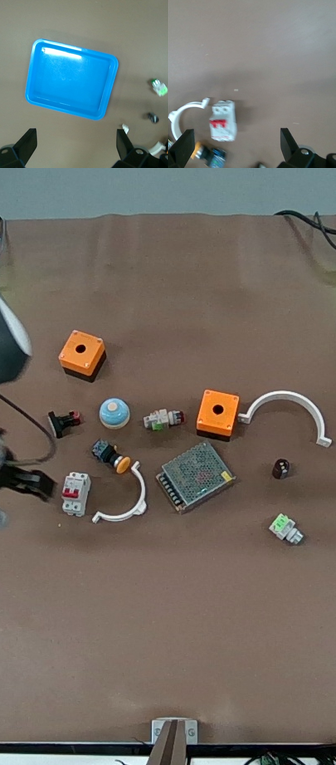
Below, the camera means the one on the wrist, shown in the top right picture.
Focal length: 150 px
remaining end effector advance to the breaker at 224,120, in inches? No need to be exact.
5 in

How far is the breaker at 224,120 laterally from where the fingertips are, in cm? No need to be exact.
left by 3 cm

